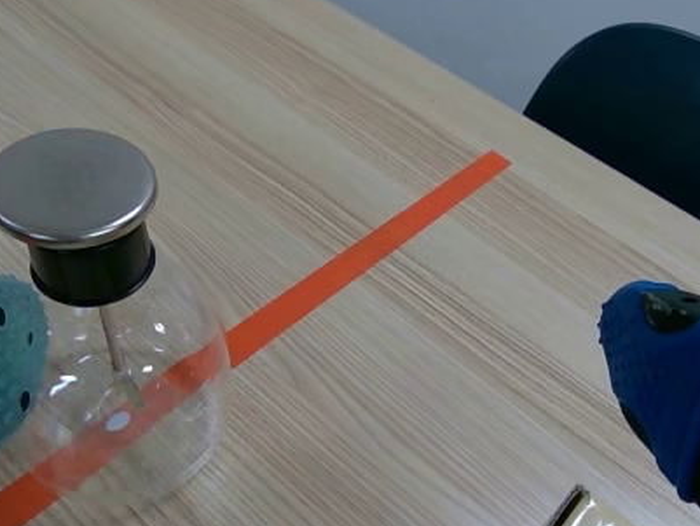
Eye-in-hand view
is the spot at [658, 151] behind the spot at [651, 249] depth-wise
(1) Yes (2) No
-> (1) Yes
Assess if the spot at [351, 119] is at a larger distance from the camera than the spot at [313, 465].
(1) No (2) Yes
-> (2) Yes
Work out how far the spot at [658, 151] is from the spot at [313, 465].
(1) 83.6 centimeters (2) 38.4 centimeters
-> (2) 38.4 centimeters
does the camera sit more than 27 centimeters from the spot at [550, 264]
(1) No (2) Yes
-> (2) Yes
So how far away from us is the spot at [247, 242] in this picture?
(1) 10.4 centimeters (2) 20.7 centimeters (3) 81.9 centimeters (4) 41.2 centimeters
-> (4) 41.2 centimeters
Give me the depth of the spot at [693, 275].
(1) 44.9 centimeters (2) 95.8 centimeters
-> (1) 44.9 centimeters
